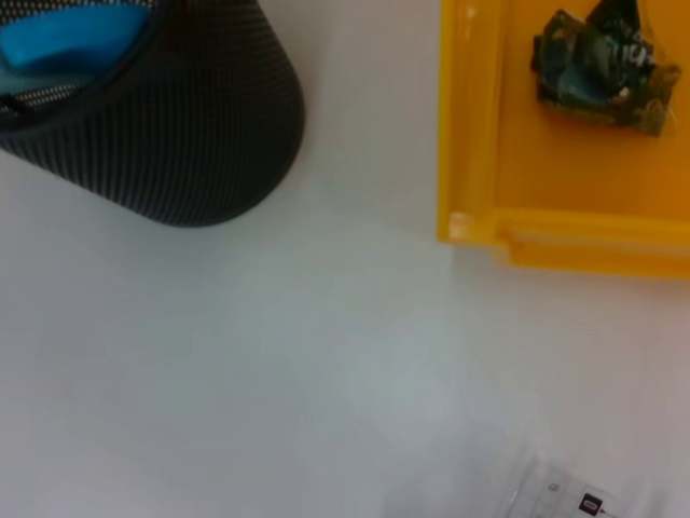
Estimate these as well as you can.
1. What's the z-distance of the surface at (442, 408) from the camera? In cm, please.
21.1 cm
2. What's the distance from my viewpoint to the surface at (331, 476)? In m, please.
0.213 m
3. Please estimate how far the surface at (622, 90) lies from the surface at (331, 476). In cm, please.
14.7 cm
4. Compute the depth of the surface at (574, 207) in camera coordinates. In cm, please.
21.3 cm
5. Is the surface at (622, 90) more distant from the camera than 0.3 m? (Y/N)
N
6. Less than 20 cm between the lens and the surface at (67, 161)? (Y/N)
Y
